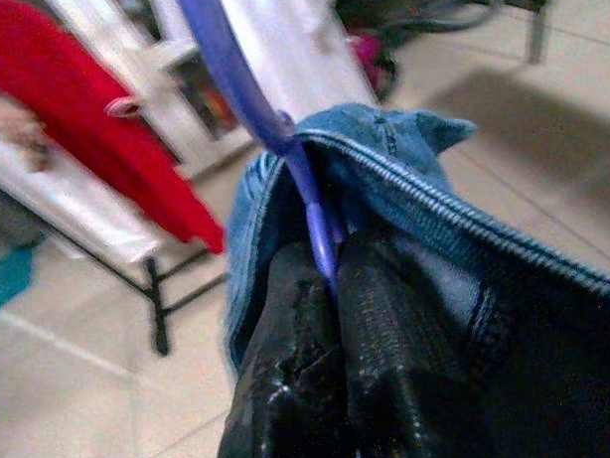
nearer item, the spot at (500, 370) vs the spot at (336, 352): The spot at (336, 352).
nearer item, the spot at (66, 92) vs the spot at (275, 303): The spot at (275, 303).
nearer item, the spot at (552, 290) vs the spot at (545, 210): The spot at (552, 290).
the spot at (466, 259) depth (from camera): 0.08 m.
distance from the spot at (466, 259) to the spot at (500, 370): 0.03 m.
